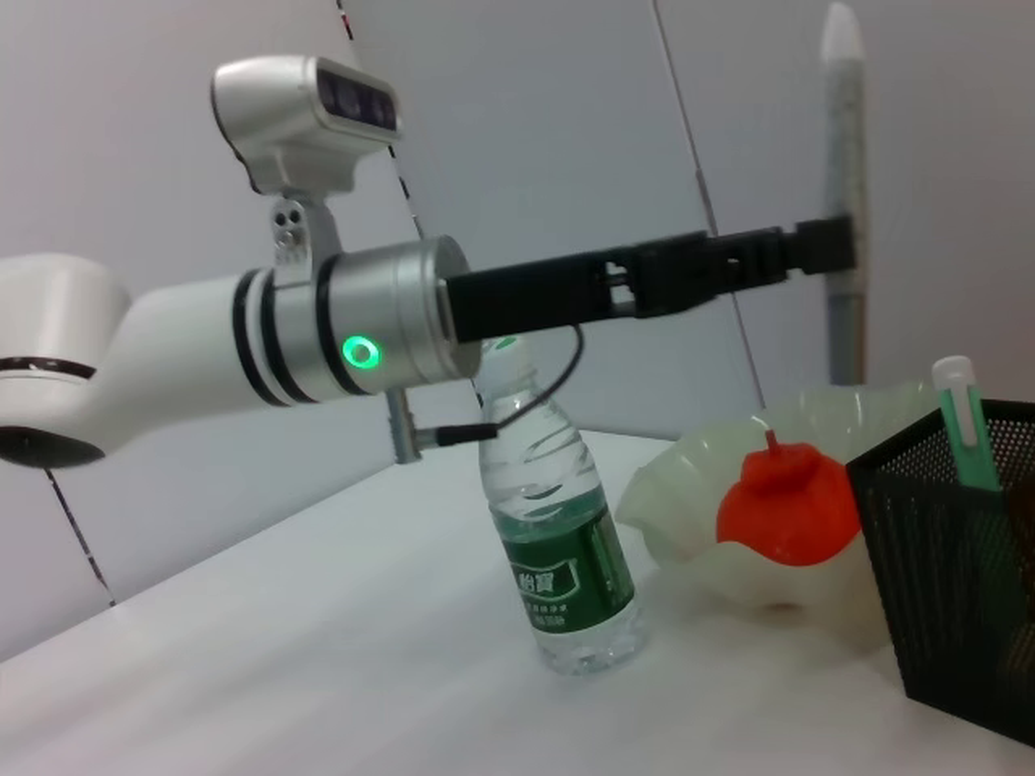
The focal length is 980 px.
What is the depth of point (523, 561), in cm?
50.0
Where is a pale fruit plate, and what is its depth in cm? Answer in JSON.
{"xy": [688, 503], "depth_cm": 60.6}
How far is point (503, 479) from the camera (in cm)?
49.1
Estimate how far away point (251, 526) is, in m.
0.942
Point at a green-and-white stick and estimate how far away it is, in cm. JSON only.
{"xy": [966, 424], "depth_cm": 40.7}
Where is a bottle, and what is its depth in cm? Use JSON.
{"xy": [558, 542], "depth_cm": 49.0}
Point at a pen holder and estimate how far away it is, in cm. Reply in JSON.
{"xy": [971, 584], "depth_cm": 36.3}
